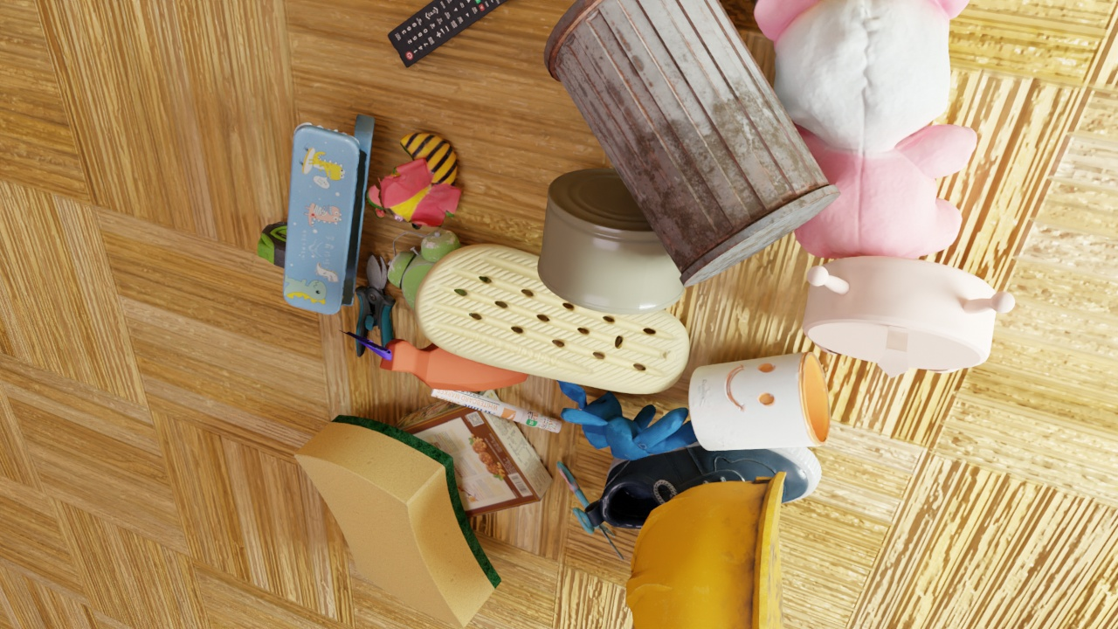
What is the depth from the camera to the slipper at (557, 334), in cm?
77.2
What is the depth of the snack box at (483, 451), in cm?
94.0
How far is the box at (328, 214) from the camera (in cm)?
80.1
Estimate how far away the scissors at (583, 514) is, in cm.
88.3
